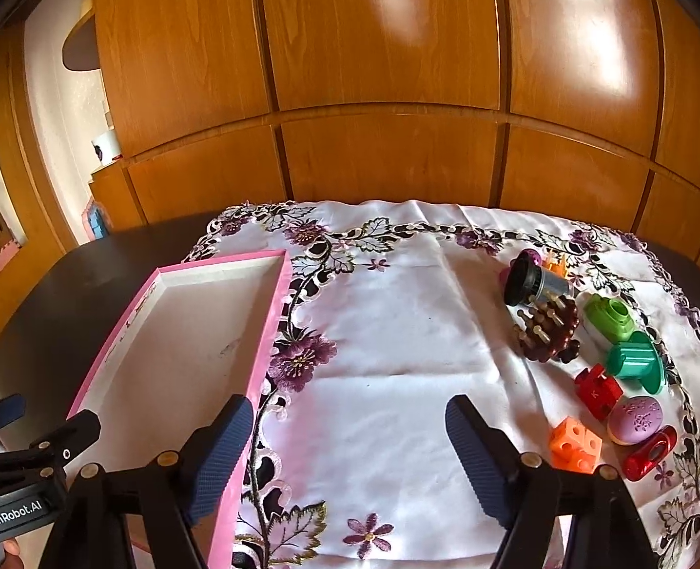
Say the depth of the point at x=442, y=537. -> About 12.2 cm from the camera.
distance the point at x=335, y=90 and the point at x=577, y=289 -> My estimate is 45.1 cm.
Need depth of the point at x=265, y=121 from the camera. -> Looks like 45.6 cm.
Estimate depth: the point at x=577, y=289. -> The camera is 29.0 cm from the point at x=577, y=289.
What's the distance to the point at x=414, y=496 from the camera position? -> Around 14.6 cm.
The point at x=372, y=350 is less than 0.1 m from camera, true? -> No
